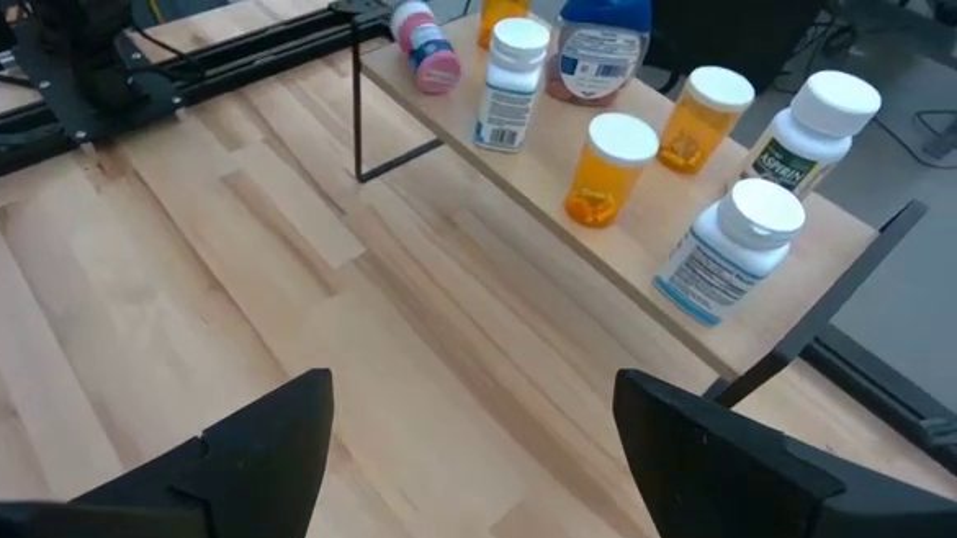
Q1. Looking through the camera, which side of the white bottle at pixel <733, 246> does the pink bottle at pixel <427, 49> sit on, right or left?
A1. left

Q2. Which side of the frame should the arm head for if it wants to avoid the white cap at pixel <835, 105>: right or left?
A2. left

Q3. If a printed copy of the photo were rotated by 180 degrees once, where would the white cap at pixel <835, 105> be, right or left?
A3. left

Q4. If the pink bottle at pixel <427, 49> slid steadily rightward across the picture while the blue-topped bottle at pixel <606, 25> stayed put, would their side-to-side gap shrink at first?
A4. yes

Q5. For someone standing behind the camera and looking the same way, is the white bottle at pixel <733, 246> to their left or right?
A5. right

